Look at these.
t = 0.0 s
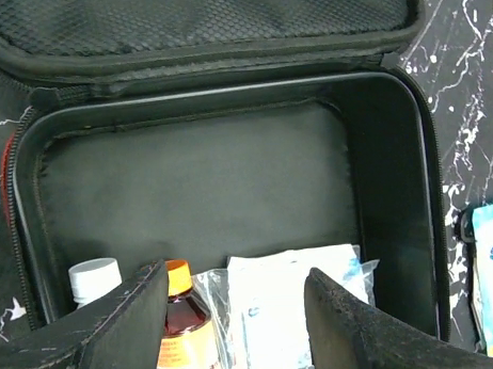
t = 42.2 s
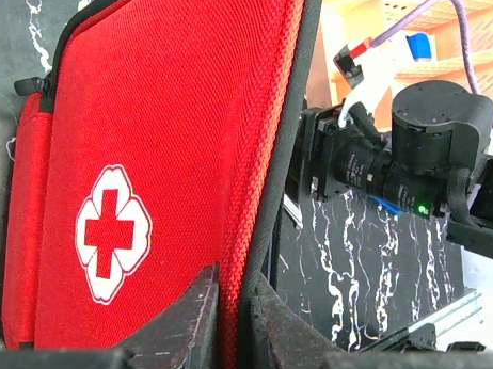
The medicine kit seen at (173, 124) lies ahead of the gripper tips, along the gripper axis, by 56 millimetres.
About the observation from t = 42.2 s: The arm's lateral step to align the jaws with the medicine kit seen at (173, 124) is 25 millimetres left.
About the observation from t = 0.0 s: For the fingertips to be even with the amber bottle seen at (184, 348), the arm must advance 26 millimetres.
